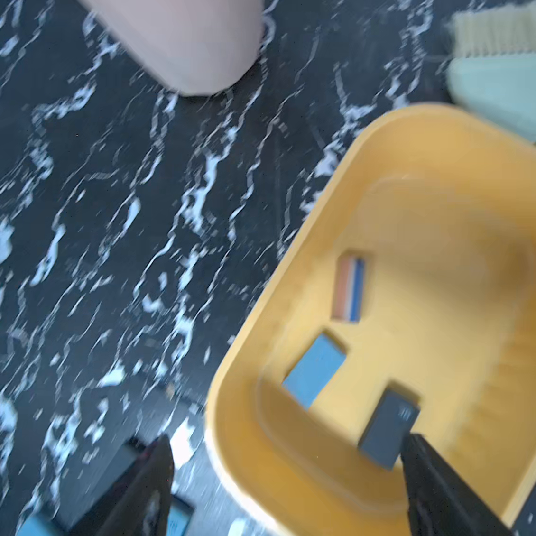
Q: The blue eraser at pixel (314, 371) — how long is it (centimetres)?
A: 4.6 cm
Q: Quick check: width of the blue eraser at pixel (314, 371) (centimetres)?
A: 2.4 cm
